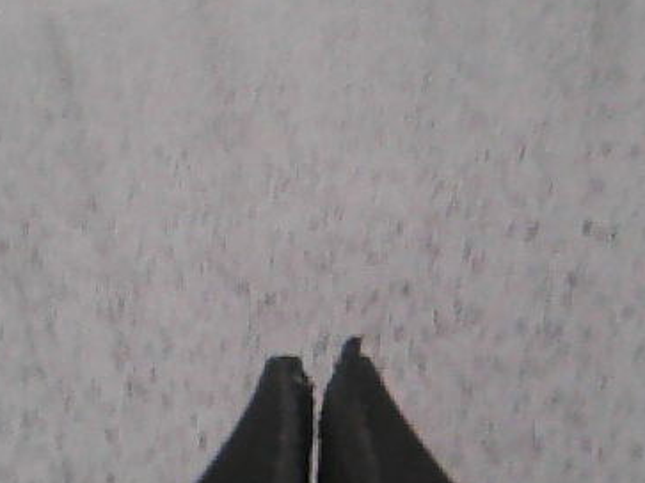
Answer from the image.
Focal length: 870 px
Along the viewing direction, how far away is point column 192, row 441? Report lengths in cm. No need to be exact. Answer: 20 centimeters
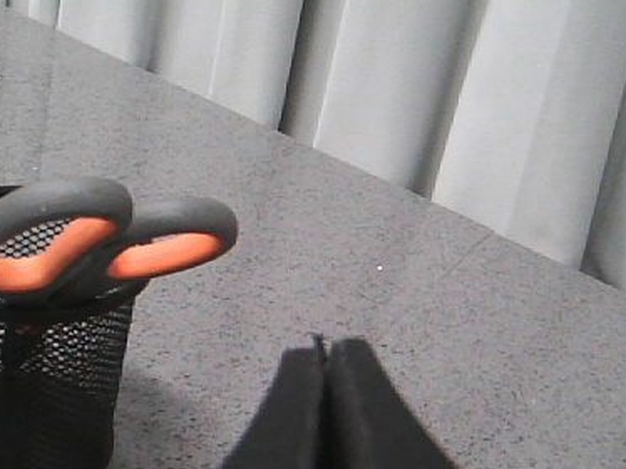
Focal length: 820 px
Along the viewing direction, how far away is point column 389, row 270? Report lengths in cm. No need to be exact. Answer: 56 centimeters
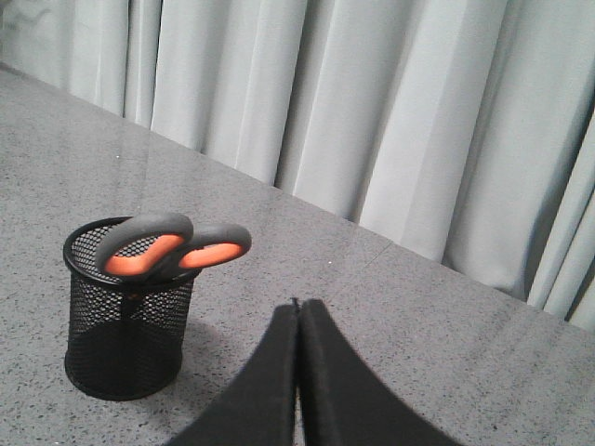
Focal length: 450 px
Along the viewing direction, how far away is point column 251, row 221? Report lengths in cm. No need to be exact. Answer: 60 centimeters
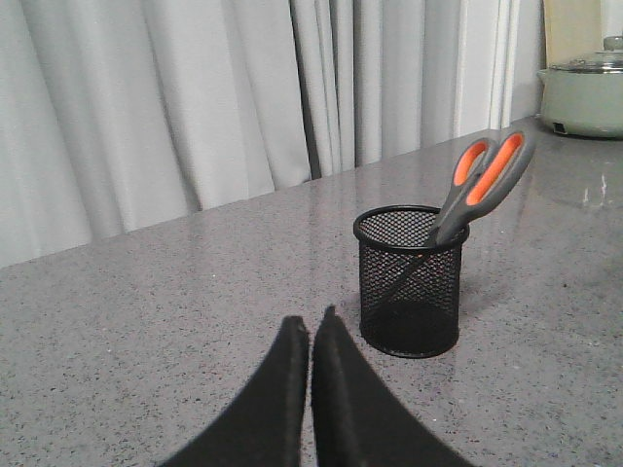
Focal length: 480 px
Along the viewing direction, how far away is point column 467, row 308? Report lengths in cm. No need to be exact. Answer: 43 centimeters
